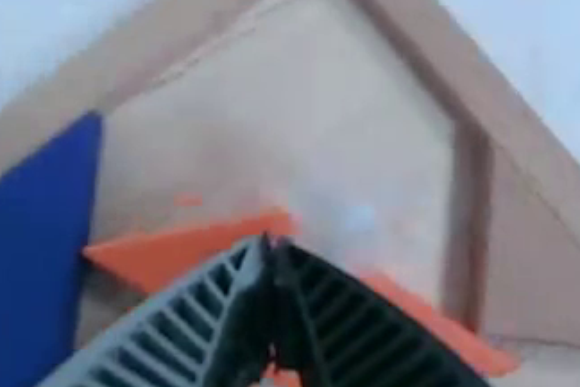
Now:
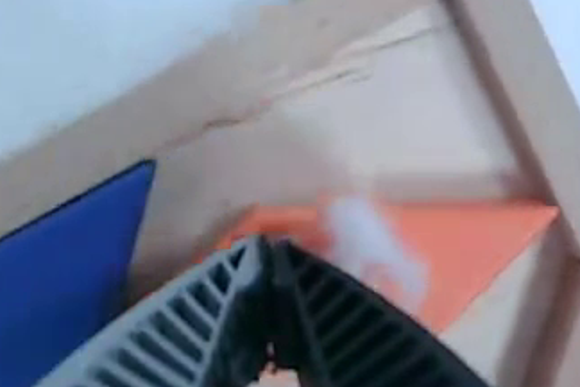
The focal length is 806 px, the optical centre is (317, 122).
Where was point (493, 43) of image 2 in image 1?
out of view
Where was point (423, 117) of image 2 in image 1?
[329, 63]
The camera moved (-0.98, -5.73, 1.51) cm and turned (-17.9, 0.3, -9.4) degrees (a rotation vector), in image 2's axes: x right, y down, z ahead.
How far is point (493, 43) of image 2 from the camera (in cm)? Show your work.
Same point in image 1: out of view, so can't triangulate
Depth ≈ 12.8 cm
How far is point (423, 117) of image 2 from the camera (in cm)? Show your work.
Same point in image 1: (329, 63)
Lens distortion: small
With the camera's turn undone = (329, 63) rotated by (17.9, -0.3, 9.4) degrees = (358, -201)
Disparity in y = -201 - 117 = -318 px
Pixels from centre = -201 - 122 = -323 px
Depth = (focal length · move down - pixels from centre · move ahead) / disparity = (806 · (-5.73) - (-323) · 1.51) / (-318) = (-4618.38 - (-487.73)) / (-318) = -4130.65 / (-318) = 13.0 cm
